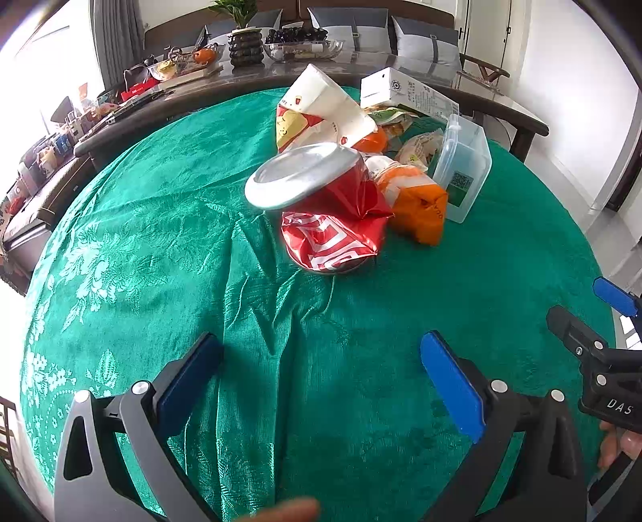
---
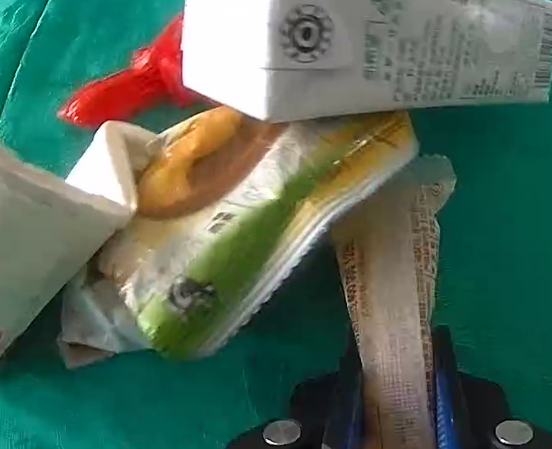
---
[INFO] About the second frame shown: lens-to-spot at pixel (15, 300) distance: 0.096 metres.
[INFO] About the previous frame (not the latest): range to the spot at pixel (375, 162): 0.145 metres.
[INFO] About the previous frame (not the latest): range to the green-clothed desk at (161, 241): 0.147 metres.
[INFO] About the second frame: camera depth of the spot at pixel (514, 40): 0.118 metres.
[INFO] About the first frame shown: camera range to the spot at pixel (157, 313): 0.115 metres.
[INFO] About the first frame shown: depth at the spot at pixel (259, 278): 0.128 metres.
